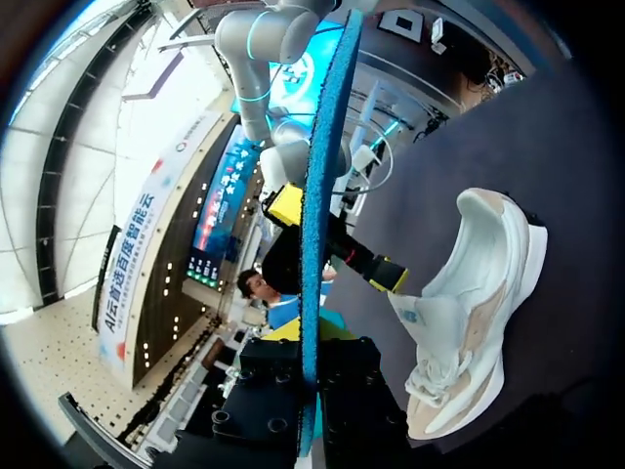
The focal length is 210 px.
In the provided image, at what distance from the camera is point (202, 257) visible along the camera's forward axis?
728.4 centimetres

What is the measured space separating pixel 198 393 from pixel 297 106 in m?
7.56

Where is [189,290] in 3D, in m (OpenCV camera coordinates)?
(-4.760, 2.021, 6.998)

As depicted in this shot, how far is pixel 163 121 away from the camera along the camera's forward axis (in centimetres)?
453.1

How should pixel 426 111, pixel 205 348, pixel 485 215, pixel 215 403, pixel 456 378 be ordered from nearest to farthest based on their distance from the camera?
pixel 456 378, pixel 485 215, pixel 426 111, pixel 215 403, pixel 205 348

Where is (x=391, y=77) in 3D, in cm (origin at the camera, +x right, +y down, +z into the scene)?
(70.8, -142.1, 129.6)

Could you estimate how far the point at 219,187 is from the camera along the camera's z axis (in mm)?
6933

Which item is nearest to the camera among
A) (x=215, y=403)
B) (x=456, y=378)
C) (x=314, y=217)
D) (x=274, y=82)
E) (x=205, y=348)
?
(x=314, y=217)

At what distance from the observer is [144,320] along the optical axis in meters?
4.90

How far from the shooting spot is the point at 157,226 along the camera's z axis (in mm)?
5810

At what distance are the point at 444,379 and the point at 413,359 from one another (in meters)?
0.19

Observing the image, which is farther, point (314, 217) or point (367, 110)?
point (367, 110)

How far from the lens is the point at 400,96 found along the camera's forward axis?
1930mm

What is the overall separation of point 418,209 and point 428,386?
0.41 metres

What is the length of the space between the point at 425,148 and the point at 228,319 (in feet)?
26.74

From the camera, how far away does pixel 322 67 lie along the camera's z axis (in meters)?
1.12

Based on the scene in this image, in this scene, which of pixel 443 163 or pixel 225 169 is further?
pixel 225 169

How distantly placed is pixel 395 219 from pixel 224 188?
24.471 ft

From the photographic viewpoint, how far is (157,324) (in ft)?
18.31

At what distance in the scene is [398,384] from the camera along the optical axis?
0.881 ft

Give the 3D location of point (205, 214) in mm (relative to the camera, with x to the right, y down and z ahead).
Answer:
(-3968, -946, 7075)

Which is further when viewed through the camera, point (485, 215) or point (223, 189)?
point (223, 189)

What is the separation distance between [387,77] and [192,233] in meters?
8.04
